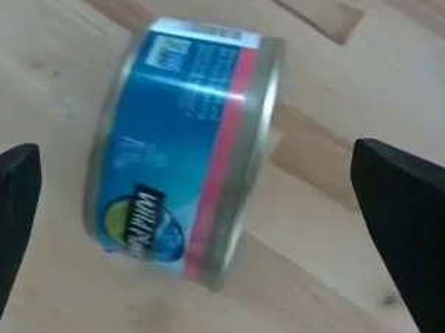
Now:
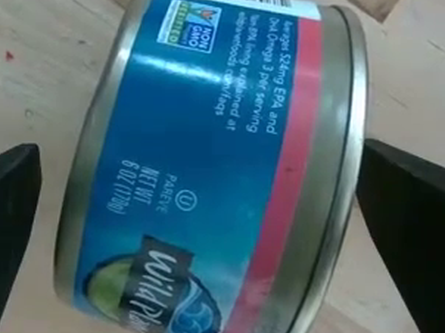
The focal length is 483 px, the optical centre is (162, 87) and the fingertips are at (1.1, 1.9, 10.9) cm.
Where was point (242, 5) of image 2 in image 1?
[205, 39]
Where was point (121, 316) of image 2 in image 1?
[124, 240]
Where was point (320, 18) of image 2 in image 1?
[257, 47]
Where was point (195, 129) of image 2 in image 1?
[167, 117]
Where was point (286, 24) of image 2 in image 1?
[231, 51]
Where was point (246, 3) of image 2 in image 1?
[209, 38]
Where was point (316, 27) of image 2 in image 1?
[252, 53]
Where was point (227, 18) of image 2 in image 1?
[193, 48]
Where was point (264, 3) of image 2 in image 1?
[222, 37]
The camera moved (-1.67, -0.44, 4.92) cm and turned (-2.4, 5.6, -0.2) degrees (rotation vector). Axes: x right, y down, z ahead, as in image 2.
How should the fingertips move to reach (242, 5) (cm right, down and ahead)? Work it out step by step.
Same point in image 1: (205, 39)
Lens distortion: small
Without the rotation = (205, 39) rotated by (2.4, -5.6, 0.2) degrees = (158, 19)
Disparity in x = 158 - 242 = -84 px
Pixels from centre = 158 - 162 = -4 px
Depth = (focal length · move right - pixels from centre · move ahead) / disparity = (483 · (-1.67) - (-4) · 4.92) / (-84) = (-806.61 - (-19.68)) / (-84) = -786.93 / (-84) = 9.4 cm
Right of the camera = (x - centre x) · depth / focal length = (242 - 162) · 9.4 / 483 = 1.6 cm
Down from the camera = (y - centre y) · depth / focal length = (5 - 87) · 9.4 / 483 = -1.6 cm
Offset = (right, down, depth) - fingertips = (1.6, -1.6, 9.4) - (1.1, 1.9, 10.9) = (0.5, -3.5, -1.5) cm
Between the fingers? no
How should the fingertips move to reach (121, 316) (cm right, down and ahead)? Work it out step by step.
Same point in image 1: (124, 240)
Lens distortion: small
Without the rotation = (124, 240) rotated by (2.4, -5.6, 0.2) degrees = (76, 220)
Disparity in y = 220 - 316 = -96 px
Pixels from centre = 220 - 87 = 133 px
Depth = (focal length · move down - pixels from centre · move ahead) / disparity = (483 · (-0.44) - 133 · 4.92) / (-96) = (-212.52 - 654.36) / (-96) = -866.88 / (-96) = 9.0 cm
Right of the camera = (x - centre x) · depth / focal length = (121 - 162) · 9.0 / 483 = -0.8 cm
Down from the camera = (y - centre y) · depth / focal length = (316 - 87) · 9.0 / 483 = 4.3 cm
Offset = (right, down, depth) - fingertips = (-0.8, 4.3, 9.0) - (1.1, 1.9, 10.9) = (-1.9, 2.4, -1.9) cm
Between the fingers? maybe
